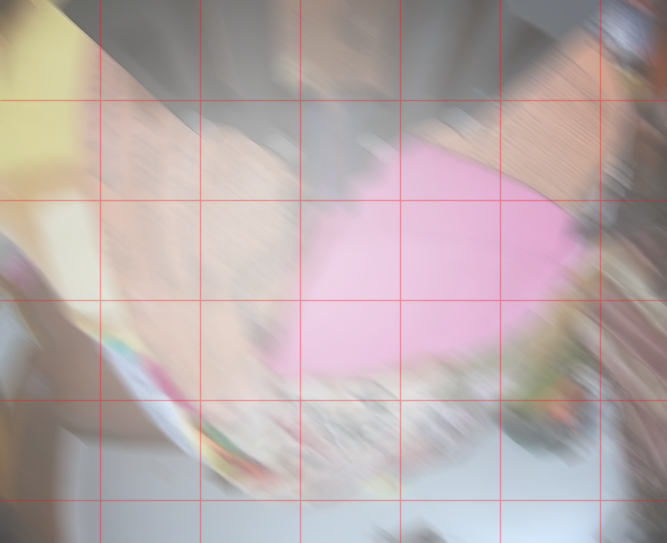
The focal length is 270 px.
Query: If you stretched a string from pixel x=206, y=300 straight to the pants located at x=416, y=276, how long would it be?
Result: 0.166 m.
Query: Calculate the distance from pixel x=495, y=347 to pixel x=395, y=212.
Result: 0.451 m.
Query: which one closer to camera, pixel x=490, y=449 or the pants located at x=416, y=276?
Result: The pants located at x=416, y=276.
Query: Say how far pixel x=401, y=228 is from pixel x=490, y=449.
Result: 1.825 m.
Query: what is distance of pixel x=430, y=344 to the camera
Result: 0.251 m.
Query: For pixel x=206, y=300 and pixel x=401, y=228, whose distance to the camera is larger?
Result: Pixel x=206, y=300.
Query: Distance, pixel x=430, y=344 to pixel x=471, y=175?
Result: 0.174 m.
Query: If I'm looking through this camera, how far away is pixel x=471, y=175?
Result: 0.133 m.
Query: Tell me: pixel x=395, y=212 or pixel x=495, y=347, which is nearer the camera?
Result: Pixel x=395, y=212.
